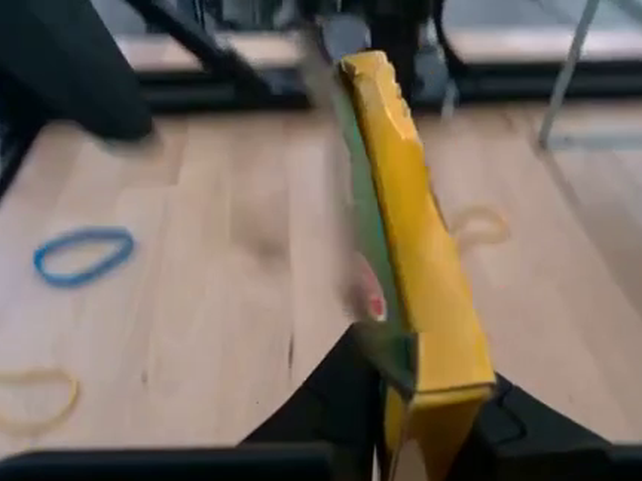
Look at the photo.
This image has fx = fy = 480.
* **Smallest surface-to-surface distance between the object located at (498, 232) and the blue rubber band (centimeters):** 24.3cm
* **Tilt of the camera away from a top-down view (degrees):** 45 degrees
